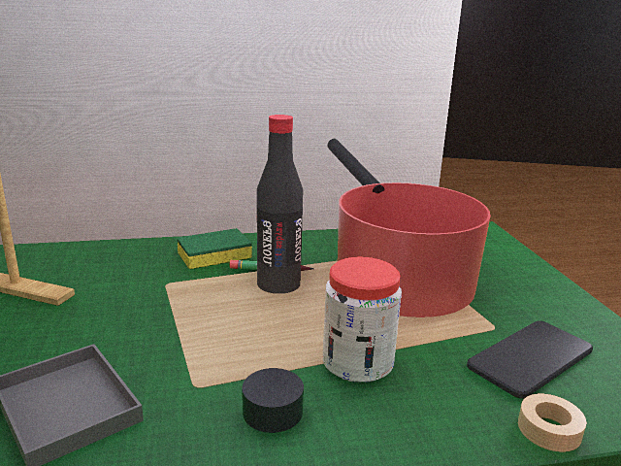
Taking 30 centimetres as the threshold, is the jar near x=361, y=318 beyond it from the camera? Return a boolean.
true
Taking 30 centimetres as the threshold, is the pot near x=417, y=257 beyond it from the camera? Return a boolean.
true
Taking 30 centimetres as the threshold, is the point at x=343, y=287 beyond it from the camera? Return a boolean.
true
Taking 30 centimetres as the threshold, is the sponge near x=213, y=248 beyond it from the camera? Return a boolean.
true
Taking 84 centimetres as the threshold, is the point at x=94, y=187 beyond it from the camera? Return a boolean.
true
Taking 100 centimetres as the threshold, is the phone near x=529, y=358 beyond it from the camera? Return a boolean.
false
